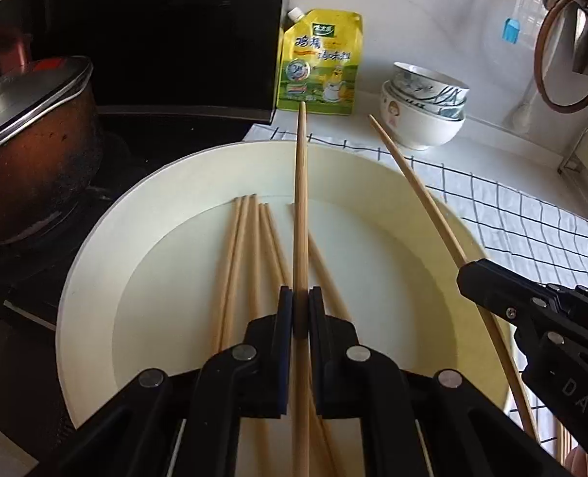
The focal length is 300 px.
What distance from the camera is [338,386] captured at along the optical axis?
0.07 m

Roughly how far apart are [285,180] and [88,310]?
0.20 meters

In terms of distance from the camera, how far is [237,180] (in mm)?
255

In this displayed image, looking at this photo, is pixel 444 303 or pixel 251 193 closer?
pixel 444 303

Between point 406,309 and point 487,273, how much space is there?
0.359 feet

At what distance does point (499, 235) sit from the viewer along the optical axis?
0.32m

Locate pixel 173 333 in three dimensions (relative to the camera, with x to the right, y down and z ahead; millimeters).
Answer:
(-83, 67, 188)

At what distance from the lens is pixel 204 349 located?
0.604ft

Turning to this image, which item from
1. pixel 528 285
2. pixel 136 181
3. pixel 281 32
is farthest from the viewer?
pixel 281 32

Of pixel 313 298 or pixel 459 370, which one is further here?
pixel 459 370

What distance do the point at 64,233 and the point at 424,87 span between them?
0.44 metres

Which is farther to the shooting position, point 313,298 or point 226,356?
point 313,298

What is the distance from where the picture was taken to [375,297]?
22.5 centimetres

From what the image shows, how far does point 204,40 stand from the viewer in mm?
332

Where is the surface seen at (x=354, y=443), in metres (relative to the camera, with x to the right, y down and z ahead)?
(0.037, 0.131, 0.153)

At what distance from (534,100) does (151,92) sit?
698mm

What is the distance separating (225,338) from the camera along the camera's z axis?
18.6 cm

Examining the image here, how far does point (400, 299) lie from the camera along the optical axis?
0.740 ft

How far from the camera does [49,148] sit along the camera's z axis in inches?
6.11

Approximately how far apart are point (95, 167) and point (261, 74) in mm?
264

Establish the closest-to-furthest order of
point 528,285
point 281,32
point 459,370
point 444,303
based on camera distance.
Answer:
point 528,285 < point 459,370 < point 444,303 < point 281,32

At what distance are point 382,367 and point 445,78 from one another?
46.1cm

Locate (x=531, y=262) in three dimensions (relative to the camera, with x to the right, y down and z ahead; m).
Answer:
(0.306, 0.037, 0.294)
